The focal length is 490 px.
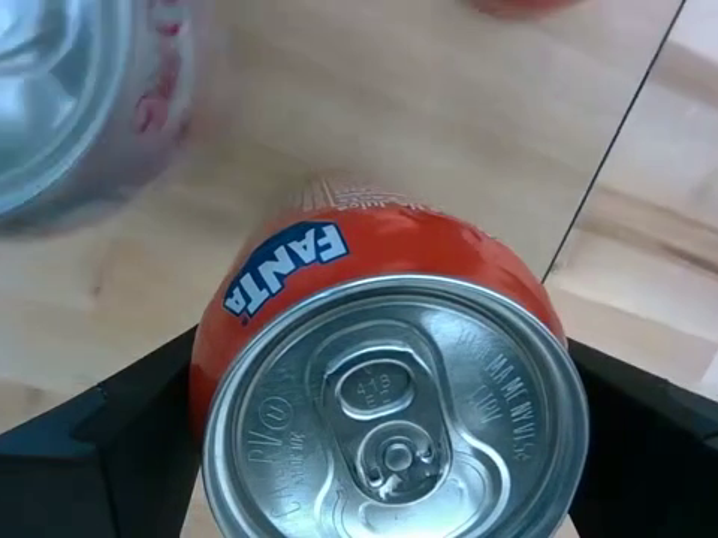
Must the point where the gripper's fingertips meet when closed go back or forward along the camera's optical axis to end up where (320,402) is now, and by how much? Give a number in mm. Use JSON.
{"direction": "back", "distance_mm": 36}

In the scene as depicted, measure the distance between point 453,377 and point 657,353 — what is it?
0.906ft

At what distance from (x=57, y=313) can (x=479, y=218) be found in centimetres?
20.7

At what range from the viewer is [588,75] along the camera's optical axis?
0.19m

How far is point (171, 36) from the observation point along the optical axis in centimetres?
16.6

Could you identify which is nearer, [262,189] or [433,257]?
[433,257]

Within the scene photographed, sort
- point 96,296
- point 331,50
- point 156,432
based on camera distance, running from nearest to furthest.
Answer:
point 156,432
point 331,50
point 96,296

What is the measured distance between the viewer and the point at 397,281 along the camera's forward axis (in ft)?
0.23

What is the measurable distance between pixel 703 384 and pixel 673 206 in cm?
11.9

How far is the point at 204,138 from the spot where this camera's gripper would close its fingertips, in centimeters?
11.4

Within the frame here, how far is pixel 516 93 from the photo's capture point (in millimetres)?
190

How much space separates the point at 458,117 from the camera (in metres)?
0.19

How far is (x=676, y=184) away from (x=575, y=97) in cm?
11.3

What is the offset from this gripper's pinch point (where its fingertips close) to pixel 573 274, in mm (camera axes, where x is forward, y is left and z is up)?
(162, -112, 16)

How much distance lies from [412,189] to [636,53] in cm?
10.2

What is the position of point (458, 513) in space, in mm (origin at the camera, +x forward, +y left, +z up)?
(79, -16, -40)

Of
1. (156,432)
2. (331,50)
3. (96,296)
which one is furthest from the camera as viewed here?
(96,296)

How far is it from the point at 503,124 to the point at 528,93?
1.5 centimetres

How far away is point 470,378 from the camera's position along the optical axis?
0.247 feet

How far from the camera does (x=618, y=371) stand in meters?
0.09

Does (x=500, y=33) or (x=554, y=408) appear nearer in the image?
(x=554, y=408)

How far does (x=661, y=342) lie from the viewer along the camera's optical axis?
0.29 metres

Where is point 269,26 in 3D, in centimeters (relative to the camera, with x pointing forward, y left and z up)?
(17.0, 3.2, 8.6)

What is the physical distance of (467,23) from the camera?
0.18 m

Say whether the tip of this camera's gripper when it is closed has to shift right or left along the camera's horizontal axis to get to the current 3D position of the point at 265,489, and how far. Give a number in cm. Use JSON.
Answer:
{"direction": "left", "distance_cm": 2.0}

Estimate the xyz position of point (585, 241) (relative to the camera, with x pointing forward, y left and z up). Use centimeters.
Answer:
(26.7, -12.2, 1.5)

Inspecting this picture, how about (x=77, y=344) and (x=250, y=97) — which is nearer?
(x=250, y=97)
